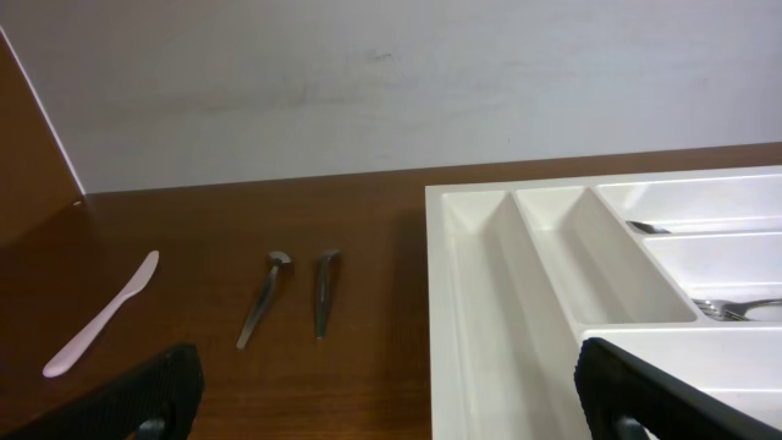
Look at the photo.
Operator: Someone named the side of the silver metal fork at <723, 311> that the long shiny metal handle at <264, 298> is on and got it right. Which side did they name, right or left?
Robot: left
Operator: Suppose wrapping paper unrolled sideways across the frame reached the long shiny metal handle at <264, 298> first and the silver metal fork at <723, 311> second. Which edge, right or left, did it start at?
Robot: left
